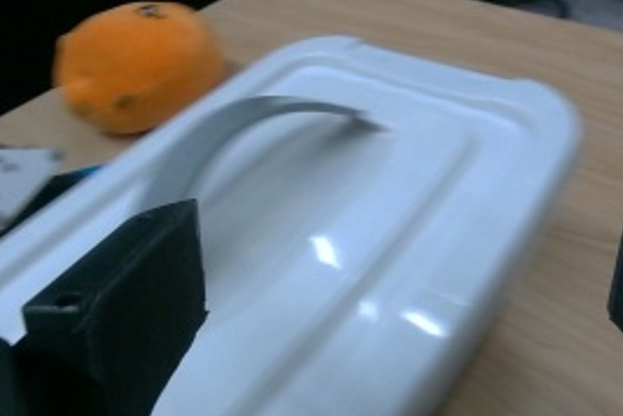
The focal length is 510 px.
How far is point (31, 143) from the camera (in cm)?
49.8
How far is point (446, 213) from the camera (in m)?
0.188
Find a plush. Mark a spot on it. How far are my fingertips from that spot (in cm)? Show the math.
Where the fingertips would meet: at (396, 234), depth ≈ 11.2 cm
Plush: at (138, 59), depth ≈ 42.3 cm
Ahead = object depth − fingertip depth = 42.3 − 11.2 = 31.1 cm
Right of the fingertips ≈ -19.1 cm
Down from the fingertips ≈ -12.8 cm
Distance = √(ahead² + right² + down²) = √(31.1² + (-19.1)² + (-12.8)²) = 38.7 cm
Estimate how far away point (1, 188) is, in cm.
25.5
